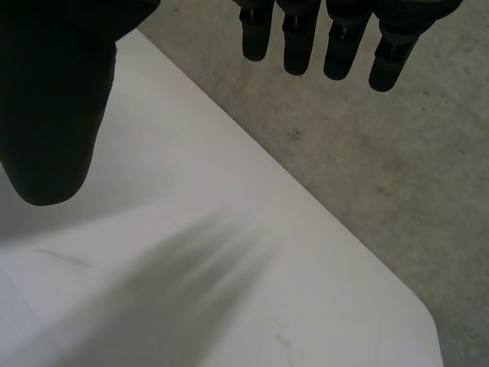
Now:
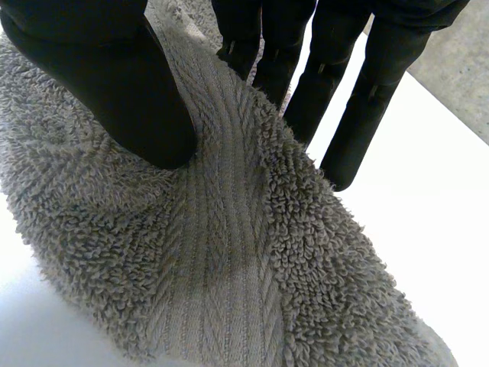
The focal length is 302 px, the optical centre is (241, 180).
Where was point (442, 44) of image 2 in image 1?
[242, 87]
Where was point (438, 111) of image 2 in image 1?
[239, 141]
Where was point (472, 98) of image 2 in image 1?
[268, 130]
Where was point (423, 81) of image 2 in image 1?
[234, 116]
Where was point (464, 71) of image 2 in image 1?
[260, 109]
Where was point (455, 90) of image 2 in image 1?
[257, 124]
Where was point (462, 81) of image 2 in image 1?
[260, 117]
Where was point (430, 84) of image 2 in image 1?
[240, 119]
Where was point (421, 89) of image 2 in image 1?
[230, 123]
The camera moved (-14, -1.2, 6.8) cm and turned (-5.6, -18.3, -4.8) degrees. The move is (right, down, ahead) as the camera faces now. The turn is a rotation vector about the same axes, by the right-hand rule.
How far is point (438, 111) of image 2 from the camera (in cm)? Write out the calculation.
Same point in image 1: (239, 141)
Lens distortion: small
With the camera's turn undone = (239, 141) rotated by (5.6, 18.3, 4.8) degrees = (344, 112)
Parallax in x = 344 - 438 = -94 px
Pixels from centre = 344 - 241 = 103 px
Depth = (focal length * move right - pixels from centre * move ahead) / parallax = (302 * (-14) - 103 * 6.8) / (-94) = (-4228 - 700.4) / (-94) = -4928.4 / (-94) = 52.4 cm
